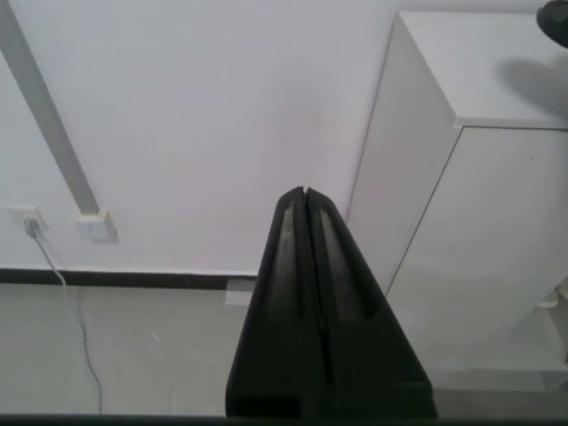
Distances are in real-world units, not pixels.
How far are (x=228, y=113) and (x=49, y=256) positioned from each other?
53.8cm

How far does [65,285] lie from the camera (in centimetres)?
86.6

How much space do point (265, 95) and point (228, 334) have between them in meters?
0.53

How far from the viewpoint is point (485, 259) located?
445mm

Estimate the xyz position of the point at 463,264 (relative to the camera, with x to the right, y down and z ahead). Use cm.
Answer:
(20.7, 6.0, 45.2)

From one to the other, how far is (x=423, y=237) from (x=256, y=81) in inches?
11.97

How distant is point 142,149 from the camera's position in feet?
2.00

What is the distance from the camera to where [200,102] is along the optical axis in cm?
55.4

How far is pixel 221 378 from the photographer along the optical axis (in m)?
0.77

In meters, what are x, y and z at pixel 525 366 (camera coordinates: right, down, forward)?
(0.453, 0.288, 0.727)

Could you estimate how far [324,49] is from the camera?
507 millimetres

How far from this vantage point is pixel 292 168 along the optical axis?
2.123 feet

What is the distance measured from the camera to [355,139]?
1.985ft

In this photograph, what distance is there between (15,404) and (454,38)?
94.3cm

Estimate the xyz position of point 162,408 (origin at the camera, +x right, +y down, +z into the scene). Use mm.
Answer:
(-235, 378, 728)

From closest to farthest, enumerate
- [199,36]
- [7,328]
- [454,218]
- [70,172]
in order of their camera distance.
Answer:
[454,218]
[199,36]
[70,172]
[7,328]

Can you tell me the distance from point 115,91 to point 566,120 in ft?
1.72

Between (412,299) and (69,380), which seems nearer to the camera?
(412,299)

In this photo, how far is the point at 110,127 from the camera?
57.8 cm

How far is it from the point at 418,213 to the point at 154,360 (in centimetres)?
64.6

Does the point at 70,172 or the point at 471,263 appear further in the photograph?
the point at 70,172

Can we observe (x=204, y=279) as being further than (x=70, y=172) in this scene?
Yes

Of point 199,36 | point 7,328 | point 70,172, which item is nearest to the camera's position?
point 199,36
